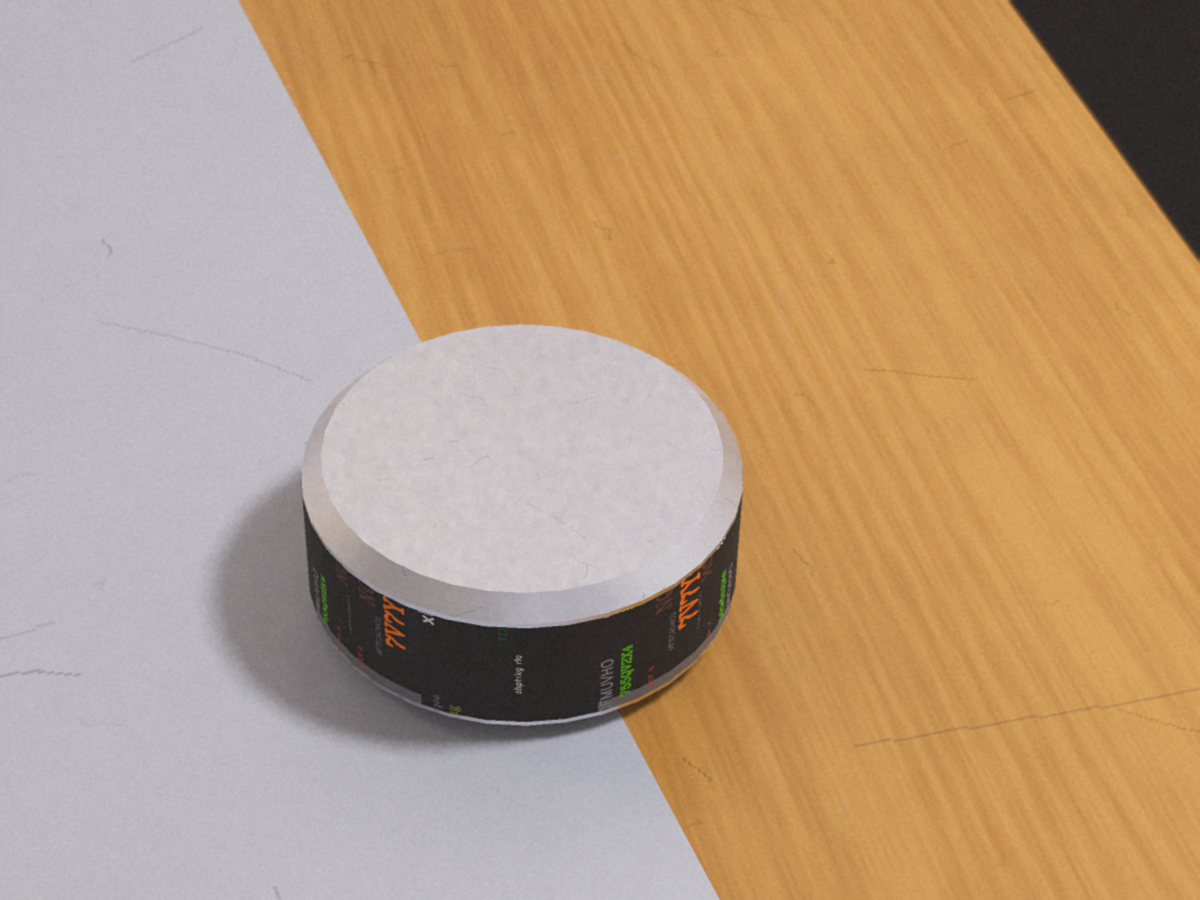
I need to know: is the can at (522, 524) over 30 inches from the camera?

No

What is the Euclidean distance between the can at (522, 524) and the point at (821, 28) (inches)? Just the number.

9.5

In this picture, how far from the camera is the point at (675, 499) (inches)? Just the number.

18.9

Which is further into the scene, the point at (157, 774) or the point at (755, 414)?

point at (755, 414)

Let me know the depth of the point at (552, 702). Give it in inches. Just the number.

18.7

